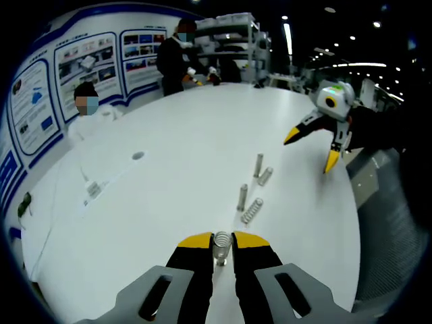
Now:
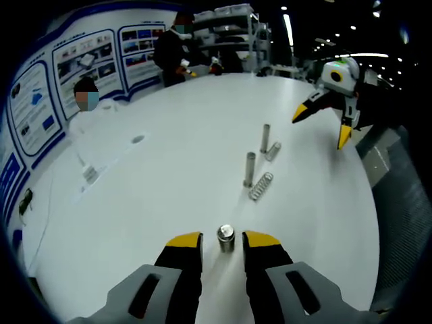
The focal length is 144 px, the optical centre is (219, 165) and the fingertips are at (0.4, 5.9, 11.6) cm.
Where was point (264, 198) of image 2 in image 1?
[254, 221]
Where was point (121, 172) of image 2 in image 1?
[124, 189]
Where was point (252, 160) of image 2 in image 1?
[244, 191]
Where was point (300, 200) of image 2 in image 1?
[287, 223]
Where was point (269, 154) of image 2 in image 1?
[261, 179]
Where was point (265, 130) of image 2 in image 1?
[259, 158]
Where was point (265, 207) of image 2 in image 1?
[255, 229]
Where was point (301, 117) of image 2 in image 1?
[293, 140]
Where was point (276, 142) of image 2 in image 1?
[268, 166]
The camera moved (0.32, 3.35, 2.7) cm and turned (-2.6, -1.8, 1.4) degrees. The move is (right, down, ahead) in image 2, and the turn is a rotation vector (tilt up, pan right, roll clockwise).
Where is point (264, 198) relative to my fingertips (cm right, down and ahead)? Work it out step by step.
Match in image 1: (254, 221)
Lens distortion: too large to triangulate
Depth by eye ≈ 19.8 cm
Right of the camera ≈ 6.6 cm
Down from the camera ≈ 4.7 cm
From the fingertips = (right, down, depth) - fingertips = (6.6, 4.7, 19.8) - (0.4, 5.9, 11.6) = (6.2, -1.2, 8.2) cm
Would the fingertips close on that exact spot? no
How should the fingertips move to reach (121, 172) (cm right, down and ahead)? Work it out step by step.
Match in image 1: (124, 189)
Lens distortion: too large to triangulate
Depth by eye ≈ 25.8 cm
Right of the camera ≈ -21.3 cm
Down from the camera ≈ 1.5 cm
From the fingertips = (right, down, depth) - fingertips = (-21.3, 1.5, 25.8) - (0.4, 5.9, 11.6) = (-21.7, -4.4, 14.2) cm
Would the fingertips close on that exact spot? no
